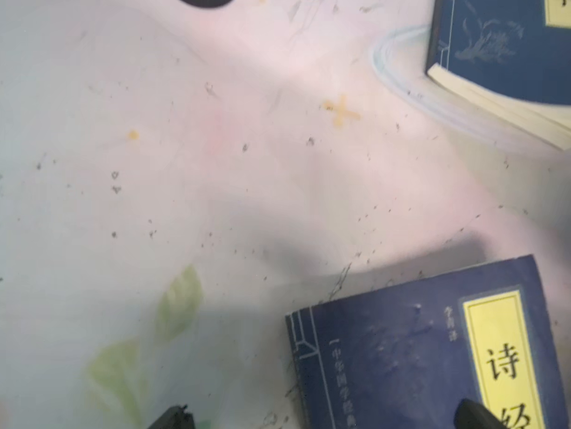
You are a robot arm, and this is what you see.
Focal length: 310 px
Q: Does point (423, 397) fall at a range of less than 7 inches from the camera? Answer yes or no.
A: yes
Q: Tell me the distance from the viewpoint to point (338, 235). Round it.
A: 6 inches
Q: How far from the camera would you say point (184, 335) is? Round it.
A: 5 inches
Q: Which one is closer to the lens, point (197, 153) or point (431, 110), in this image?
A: point (197, 153)
